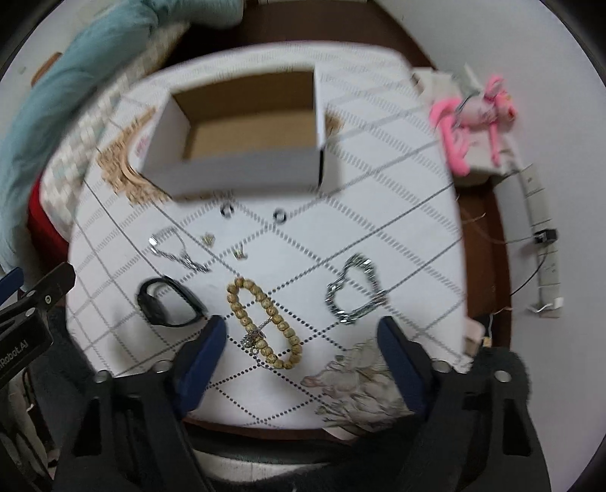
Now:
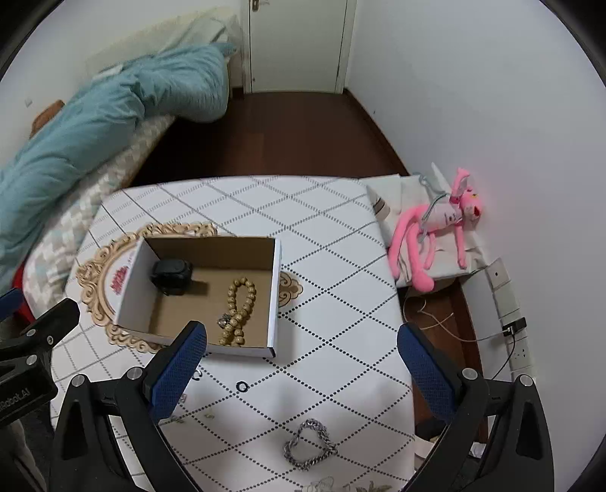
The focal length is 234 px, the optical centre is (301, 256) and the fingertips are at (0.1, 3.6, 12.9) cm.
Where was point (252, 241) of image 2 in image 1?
[287, 75]
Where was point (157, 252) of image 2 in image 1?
[183, 108]
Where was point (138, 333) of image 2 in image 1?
[165, 178]
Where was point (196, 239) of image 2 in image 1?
[225, 82]
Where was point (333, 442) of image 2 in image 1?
[382, 288]
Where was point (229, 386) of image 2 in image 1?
[264, 217]
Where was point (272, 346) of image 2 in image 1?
[323, 148]
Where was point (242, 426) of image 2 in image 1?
[278, 266]
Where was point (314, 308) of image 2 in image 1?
[359, 143]
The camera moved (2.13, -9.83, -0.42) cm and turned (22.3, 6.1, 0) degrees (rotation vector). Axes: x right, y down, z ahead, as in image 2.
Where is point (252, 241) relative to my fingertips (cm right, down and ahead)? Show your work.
In image 1: (287, 75)
Lens distortion: too large to triangulate
Depth by eye ≈ 26.2 cm
Right of the camera ≈ -5.6 cm
Down from the camera ≈ -1.8 cm
From the fingertips = (right, down, depth) - fingertips = (-5.6, -1.8, 26.2) - (0.1, 3.6, 12.9) = (-5.7, -5.4, 13.3) cm
Is that point where the fingertips would close? no
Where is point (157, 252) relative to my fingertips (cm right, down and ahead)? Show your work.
In image 1: (183, 108)
Lens distortion: too large to triangulate
Depth by eye ≈ 27.0 cm
Right of the camera ≈ -19.2 cm
Down from the camera ≈ -0.6 cm
From the fingertips = (right, down, depth) - fingertips = (-19.2, -0.6, 27.0) - (0.1, 3.6, 12.9) = (-19.3, -4.2, 14.1) cm
Is that point where the fingertips would close? no
